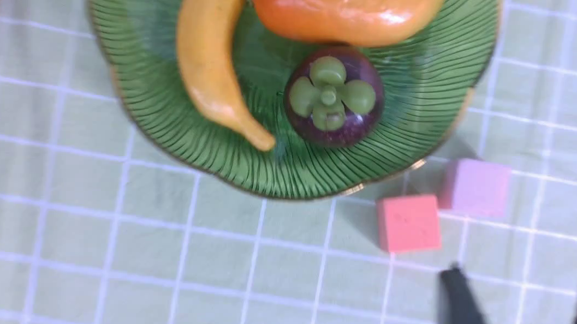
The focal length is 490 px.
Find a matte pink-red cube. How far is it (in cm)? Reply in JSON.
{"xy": [408, 214], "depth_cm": 31.3}
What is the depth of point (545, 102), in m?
0.352
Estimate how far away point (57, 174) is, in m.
0.339
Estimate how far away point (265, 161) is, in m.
0.329
